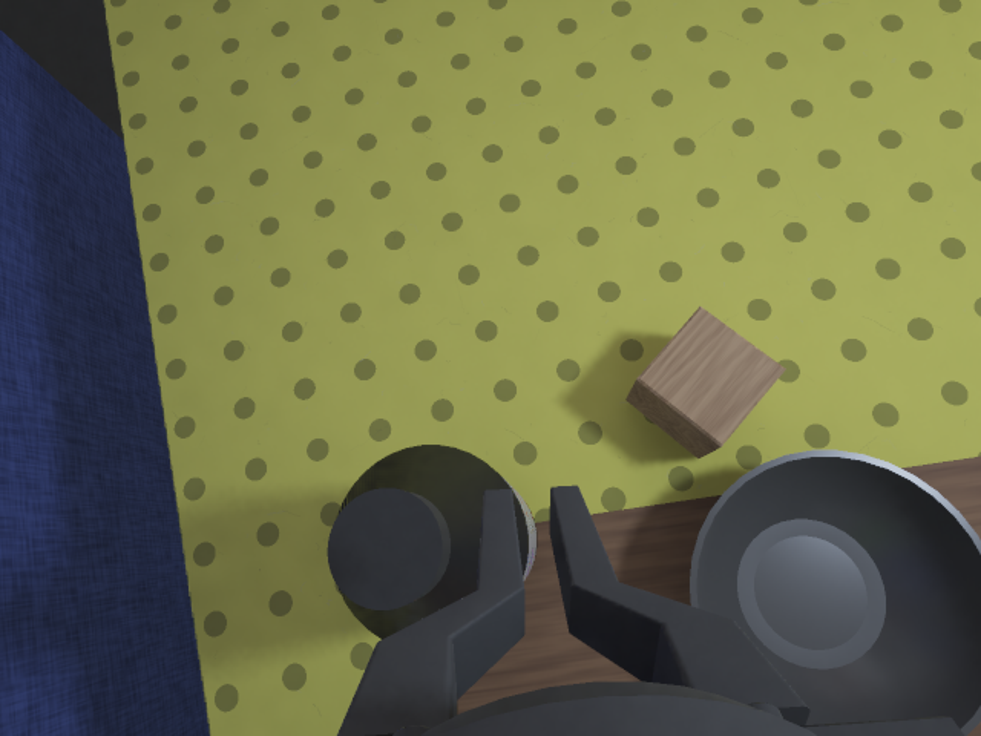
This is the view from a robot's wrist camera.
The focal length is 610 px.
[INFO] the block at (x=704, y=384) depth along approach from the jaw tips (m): 0.159
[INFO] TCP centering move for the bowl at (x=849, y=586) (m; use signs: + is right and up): 0.175, -0.159
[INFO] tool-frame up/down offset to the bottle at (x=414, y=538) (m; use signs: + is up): -0.036
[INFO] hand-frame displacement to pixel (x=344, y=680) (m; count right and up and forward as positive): -0.077, -0.217, 0.121
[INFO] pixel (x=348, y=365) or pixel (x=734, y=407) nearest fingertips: pixel (x=734, y=407)
